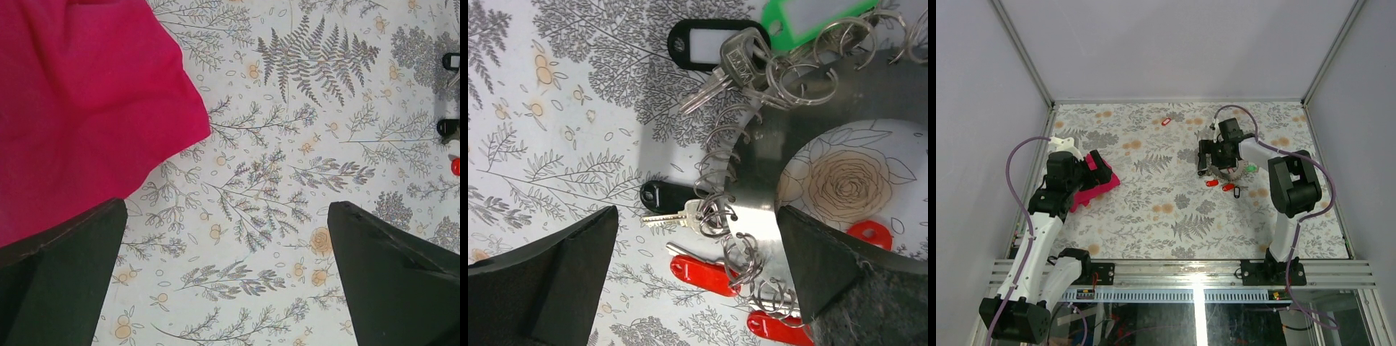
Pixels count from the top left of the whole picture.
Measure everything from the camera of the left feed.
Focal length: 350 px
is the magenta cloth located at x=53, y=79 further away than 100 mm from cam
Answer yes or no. yes
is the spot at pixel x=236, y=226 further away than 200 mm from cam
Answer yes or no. yes
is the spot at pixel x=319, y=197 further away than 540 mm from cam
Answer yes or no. no
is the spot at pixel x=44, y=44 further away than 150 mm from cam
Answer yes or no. yes
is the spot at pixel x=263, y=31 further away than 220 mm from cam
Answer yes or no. yes
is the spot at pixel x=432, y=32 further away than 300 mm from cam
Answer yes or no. yes
